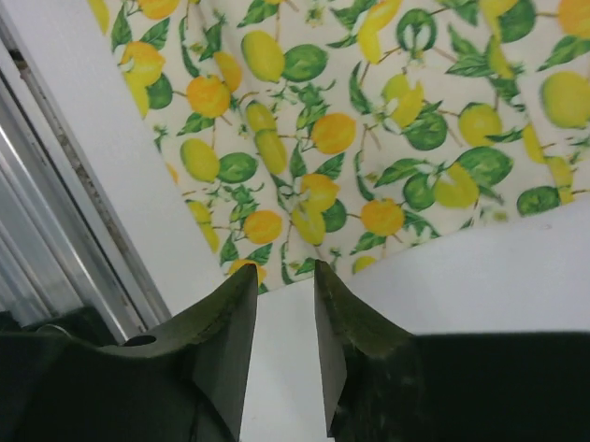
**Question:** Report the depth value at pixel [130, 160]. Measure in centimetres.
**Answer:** Maybe 22.4 cm.

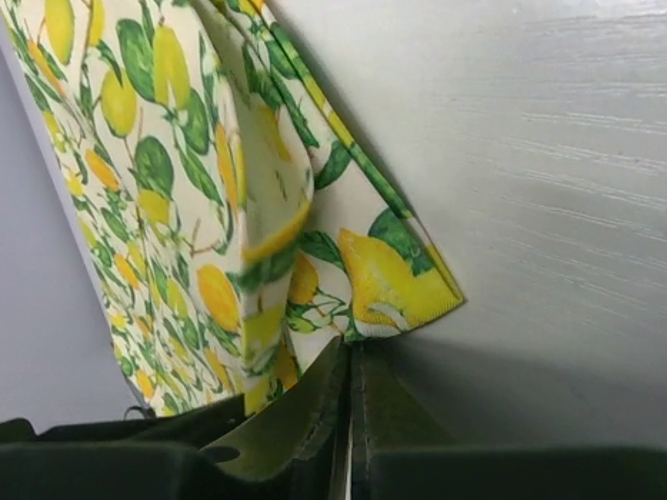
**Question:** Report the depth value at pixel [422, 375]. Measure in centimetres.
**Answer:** Maybe 13.1 cm.

